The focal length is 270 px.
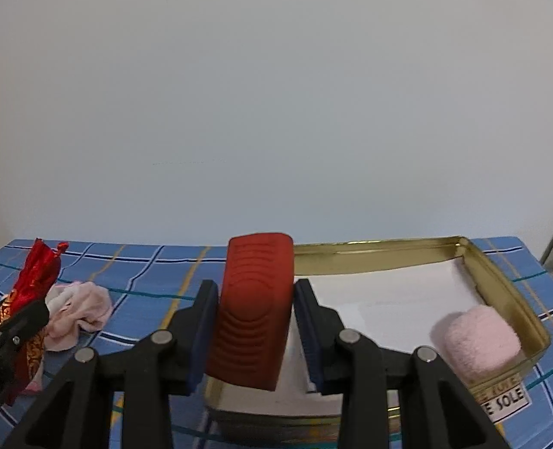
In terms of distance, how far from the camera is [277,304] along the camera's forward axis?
11.1cm

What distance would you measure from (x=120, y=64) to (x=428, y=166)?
457 mm

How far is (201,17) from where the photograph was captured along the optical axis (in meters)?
0.247

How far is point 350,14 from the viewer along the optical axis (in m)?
0.237

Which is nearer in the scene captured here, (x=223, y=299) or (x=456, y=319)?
(x=223, y=299)

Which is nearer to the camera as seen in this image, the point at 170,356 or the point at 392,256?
the point at 170,356

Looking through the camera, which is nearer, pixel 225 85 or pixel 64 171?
pixel 225 85

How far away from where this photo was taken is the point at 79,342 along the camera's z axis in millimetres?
201

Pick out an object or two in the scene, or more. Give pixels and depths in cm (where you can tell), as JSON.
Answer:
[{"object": "tin", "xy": [494, 292]}, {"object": "fuzzy pink puff", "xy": [479, 339]}, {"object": "red block", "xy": [255, 305], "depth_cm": 11.0}]

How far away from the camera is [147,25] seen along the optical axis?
249mm

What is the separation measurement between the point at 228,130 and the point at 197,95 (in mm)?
62

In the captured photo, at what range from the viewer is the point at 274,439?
13.1 centimetres

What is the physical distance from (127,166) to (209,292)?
12.83 inches

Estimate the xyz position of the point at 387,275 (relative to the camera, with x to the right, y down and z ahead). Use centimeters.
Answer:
(13.6, 6.3, 30.0)

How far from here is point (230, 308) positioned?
0.364ft

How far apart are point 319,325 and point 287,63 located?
294 millimetres

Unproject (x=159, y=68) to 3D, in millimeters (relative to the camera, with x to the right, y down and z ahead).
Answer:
(-150, -206, 279)

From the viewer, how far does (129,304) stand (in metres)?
0.266
